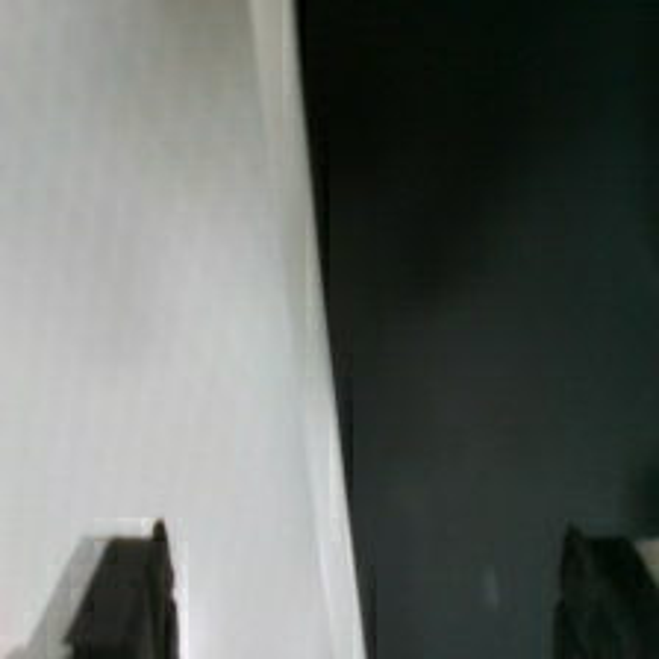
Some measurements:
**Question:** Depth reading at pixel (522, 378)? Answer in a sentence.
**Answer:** The camera's distance to pixel (522, 378) comes out to 13 cm.

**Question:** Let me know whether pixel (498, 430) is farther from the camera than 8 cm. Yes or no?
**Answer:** Yes

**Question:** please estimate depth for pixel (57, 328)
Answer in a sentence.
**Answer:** The z-distance from the camera to pixel (57, 328) is 11 cm.

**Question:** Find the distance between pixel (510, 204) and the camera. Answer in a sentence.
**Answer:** The depth of pixel (510, 204) is 12 cm.

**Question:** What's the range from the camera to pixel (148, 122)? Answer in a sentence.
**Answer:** The distance from the camera to pixel (148, 122) is 11 cm.

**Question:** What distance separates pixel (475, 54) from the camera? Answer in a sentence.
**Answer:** The camera's distance to pixel (475, 54) comes out to 11 cm.

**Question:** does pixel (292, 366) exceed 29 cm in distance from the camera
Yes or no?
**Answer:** No

